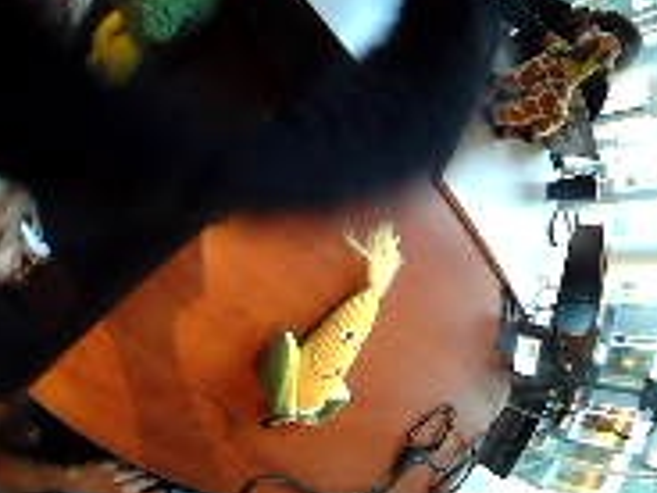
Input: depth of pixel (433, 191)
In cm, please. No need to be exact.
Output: Its depth is about 45 centimetres.
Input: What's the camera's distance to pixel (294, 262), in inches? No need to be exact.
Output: About 13 inches from the camera.
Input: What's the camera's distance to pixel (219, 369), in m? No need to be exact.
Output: The camera is 0.29 metres from pixel (219, 369).
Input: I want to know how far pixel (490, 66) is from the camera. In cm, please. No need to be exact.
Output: 55 centimetres.
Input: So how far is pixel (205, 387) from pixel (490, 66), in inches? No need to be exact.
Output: About 36 inches, straight-line.
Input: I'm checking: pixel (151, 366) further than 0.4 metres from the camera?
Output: No
